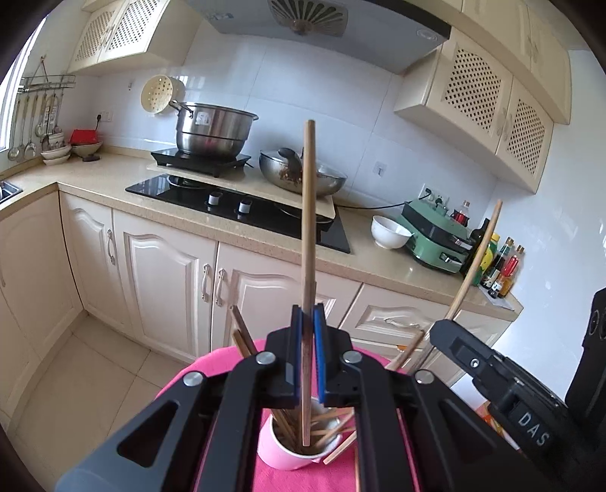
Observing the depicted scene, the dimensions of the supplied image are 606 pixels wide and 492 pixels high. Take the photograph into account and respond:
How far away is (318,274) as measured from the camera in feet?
1.975

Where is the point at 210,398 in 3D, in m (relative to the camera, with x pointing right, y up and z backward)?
(-0.031, -0.048, -0.062)

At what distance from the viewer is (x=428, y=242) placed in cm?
71.3

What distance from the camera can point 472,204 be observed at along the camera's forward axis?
3.378 feet

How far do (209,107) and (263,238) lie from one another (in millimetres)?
448

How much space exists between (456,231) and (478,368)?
29.65 inches

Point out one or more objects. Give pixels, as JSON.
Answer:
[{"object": "cup", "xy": [292, 450]}]

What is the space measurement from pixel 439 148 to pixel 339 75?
0.586 metres

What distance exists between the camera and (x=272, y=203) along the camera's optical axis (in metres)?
0.809

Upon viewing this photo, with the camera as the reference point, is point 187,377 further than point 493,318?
No

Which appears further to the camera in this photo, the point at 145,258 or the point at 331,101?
the point at 331,101

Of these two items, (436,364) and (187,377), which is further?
(436,364)

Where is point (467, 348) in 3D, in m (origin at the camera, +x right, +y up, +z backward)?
(0.087, -0.051, -0.096)

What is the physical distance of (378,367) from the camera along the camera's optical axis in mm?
72

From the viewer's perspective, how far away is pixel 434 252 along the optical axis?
0.709 metres

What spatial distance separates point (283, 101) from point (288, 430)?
1101 mm

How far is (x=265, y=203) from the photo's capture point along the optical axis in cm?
78.7

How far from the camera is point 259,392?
64 millimetres
